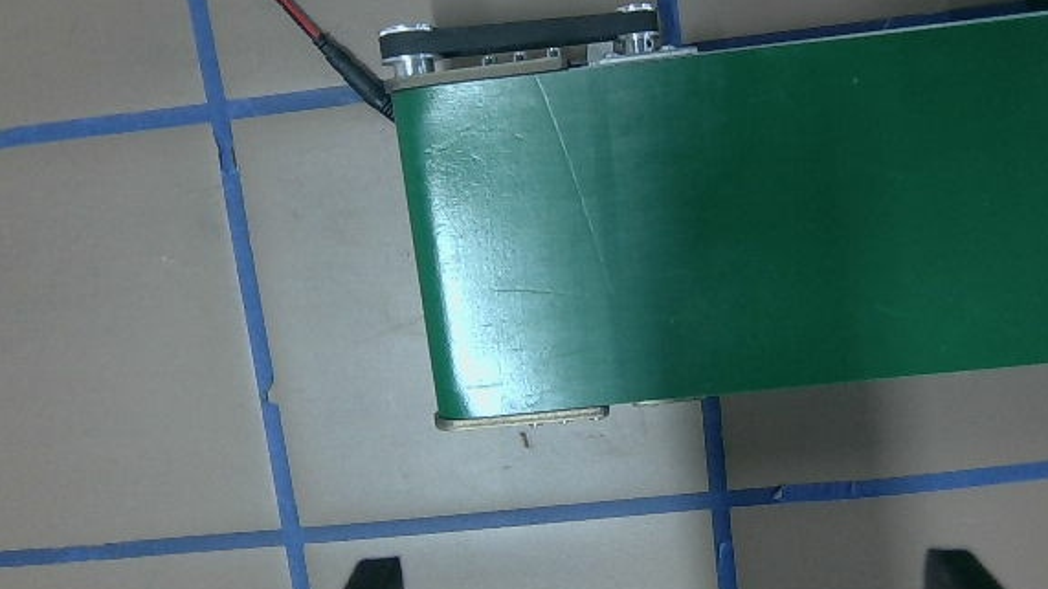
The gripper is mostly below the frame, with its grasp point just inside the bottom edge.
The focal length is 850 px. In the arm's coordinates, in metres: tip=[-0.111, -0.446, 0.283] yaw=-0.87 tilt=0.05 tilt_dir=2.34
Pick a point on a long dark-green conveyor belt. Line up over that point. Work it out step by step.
Long dark-green conveyor belt: pixel (942, 199)
Going straight down, the gripper lands at: (644, 339)
Offset right in the image ~ 0.128 m
Offset up in the image ~ 0.060 m
Image right, in the arm's axes = (cos(yaw), sin(yaw)) = (cos(-0.87), sin(-0.87)) = (0.645, -0.764)
Image up, in the arm's axes = (-sin(yaw), cos(yaw)) = (0.764, 0.645)
Move = offset right * image right + offset up * image up = 0.128 * (0.645, -0.764) + 0.060 * (0.764, 0.645) = (0.128, -0.059) m
Goal = tip + move = (-0.111, -0.446) + (0.128, -0.059) = (0.017, -0.505) m
Distance to move = sqrt(0.128**2 + (-0.059)**2) = 0.141 m
Lined up before the move (within 0.02 m)? 0.141 >= 0.02, so no
